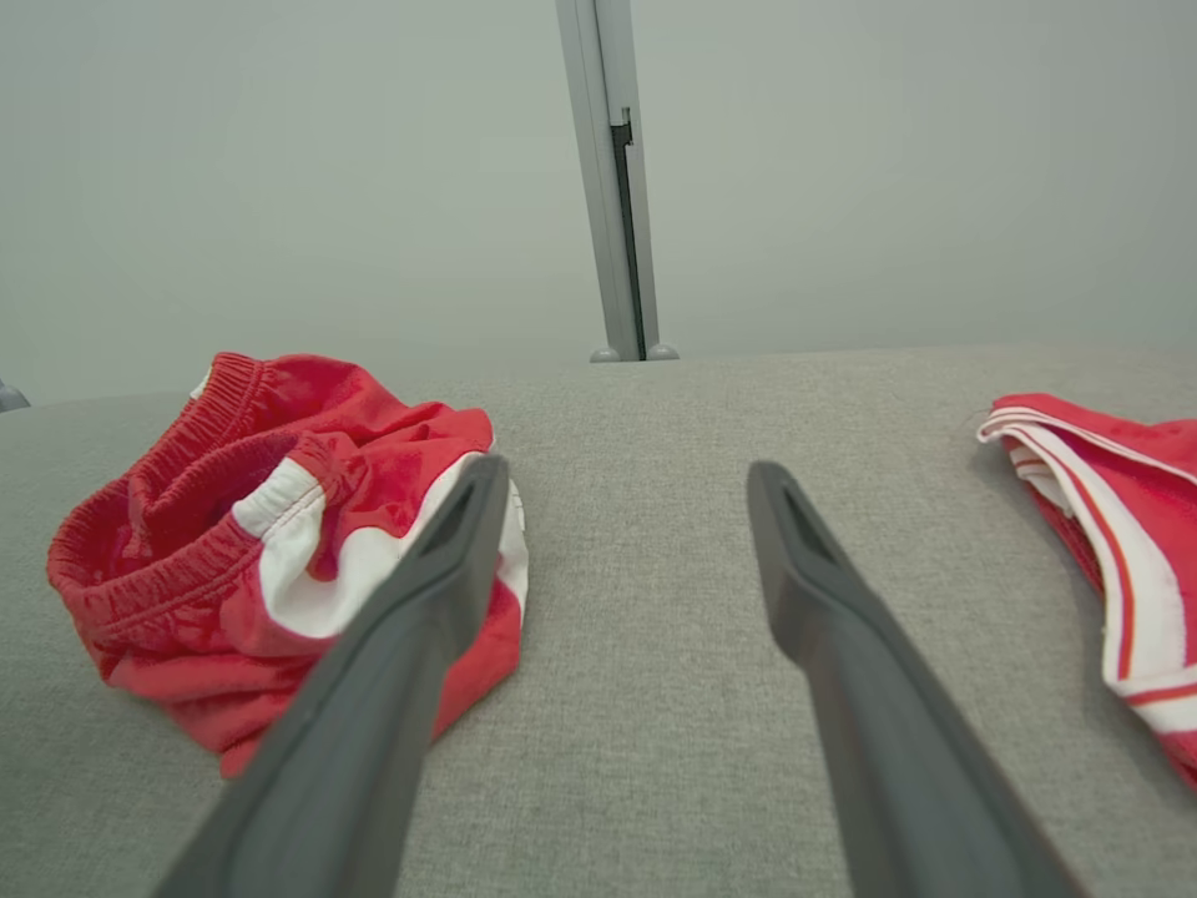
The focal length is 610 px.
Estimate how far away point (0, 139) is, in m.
0.696
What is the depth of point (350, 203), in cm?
69.3
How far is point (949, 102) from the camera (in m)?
0.569
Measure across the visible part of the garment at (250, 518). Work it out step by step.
Real size ≈ 14.7 cm
Opposite edges: (120, 687), (364, 371)
Size in the image = √((364 - 120)² + (687 - 371)²) = 399 px
